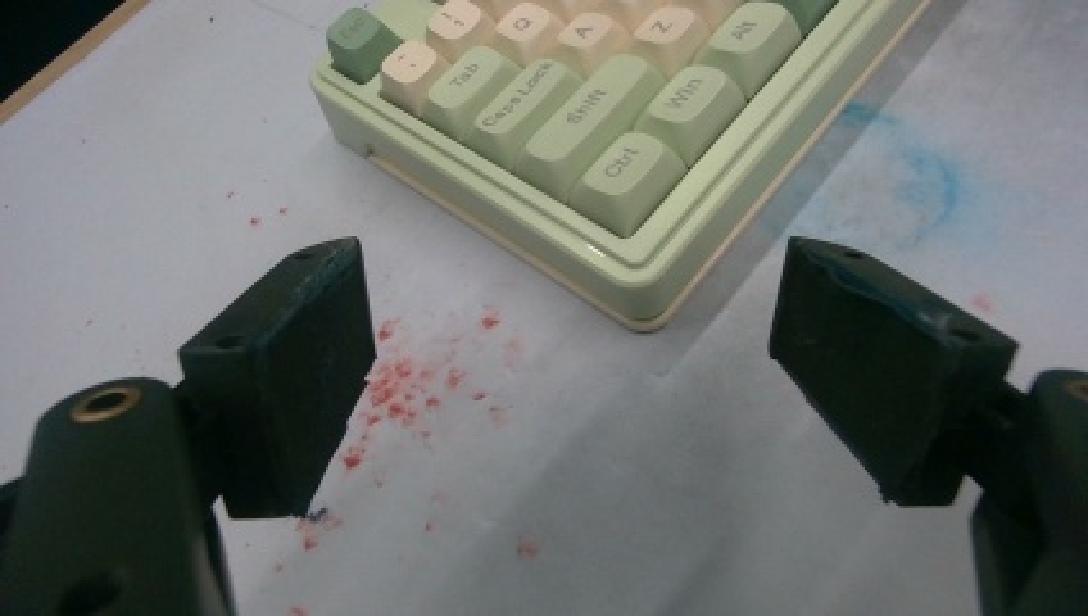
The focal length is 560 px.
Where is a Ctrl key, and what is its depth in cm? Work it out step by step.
Position in the image: (637, 173)
Opposite edges: (595, 220), (660, 144)
Size in the image = √((660 − 595)² + (220 − 144)²) = 100 px
Actual size ≈ 2.2 cm
Distance from the camera = focal length × actual size ÷ size in the image = 560 × 2.2 ÷ 100 = 12.3 cm
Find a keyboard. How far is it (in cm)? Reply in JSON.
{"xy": [601, 124], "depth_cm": 13.1}
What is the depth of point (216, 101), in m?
0.25
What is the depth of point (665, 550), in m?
0.11
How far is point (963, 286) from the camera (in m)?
0.12
